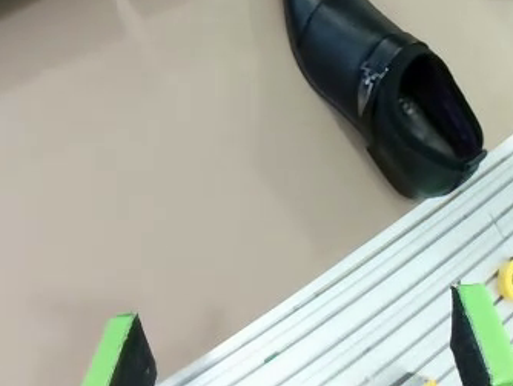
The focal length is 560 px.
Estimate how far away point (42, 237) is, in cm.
43.4
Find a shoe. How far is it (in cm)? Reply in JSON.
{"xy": [369, 68], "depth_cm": 47.3}
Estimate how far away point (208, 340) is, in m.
0.454
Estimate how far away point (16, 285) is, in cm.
41.9
